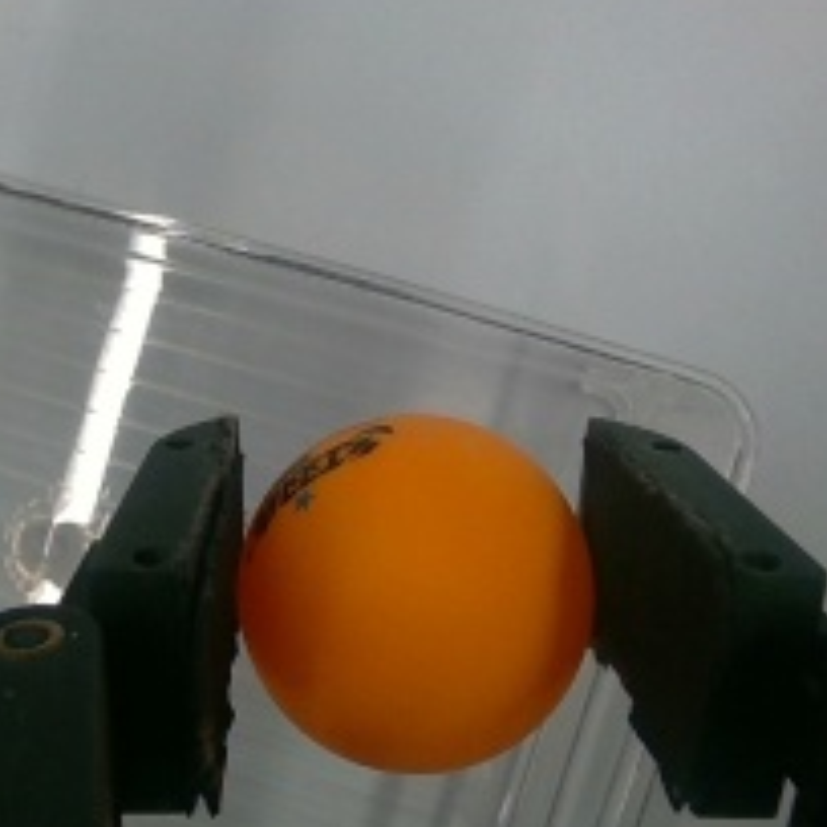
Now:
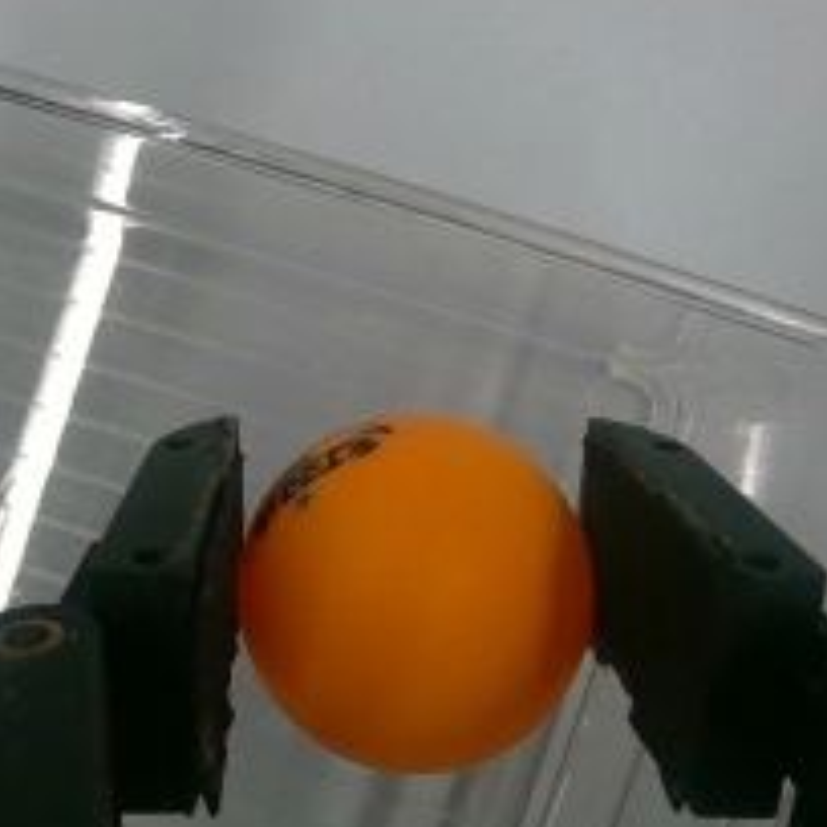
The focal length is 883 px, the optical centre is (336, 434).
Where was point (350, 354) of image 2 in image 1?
[369, 373]
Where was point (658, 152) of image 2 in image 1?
[618, 205]
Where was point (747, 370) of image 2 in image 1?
[694, 382]
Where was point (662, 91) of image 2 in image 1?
[621, 155]
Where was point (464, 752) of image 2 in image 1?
on the gripper
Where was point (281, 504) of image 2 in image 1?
on the gripper
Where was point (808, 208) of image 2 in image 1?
[743, 249]
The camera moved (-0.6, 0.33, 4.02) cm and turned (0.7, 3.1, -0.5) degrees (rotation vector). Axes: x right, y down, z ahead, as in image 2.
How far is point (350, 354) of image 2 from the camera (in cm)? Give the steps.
In image 1: (369, 373)
Lens distortion: small
Without the rotation = (369, 373) rotated by (-0.7, -3.1, 0.5) degrees = (322, 384)
Shift in y = 384 - 354 = 30 px
Pixels from centre = 384 - 434 = -50 px
Depth = (focal length · move down - pixels from centre · move ahead) / shift = (883 · 0.33 - (-50) · 4.02) / 30 = (291.39 - (-201)) / 30 = 492.39 / 30 = 16.4 cm
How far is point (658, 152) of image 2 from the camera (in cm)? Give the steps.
In image 1: (618, 205)
Lens distortion: small
Without the rotation = (618, 205) rotated by (-0.7, -3.1, 0.5) degrees = (567, 222)
Shift in x = 567 - 658 = -91 px
Pixels from centre = 567 - 336 = 231 px
Depth = (focal length · move right - pixels from centre · move ahead) / shift = (883 · (-0.6) - 231 · 4.02) / (-91) = (-529.8 - 928.62) / (-91) = -1458.42 / (-91) = 16.0 cm
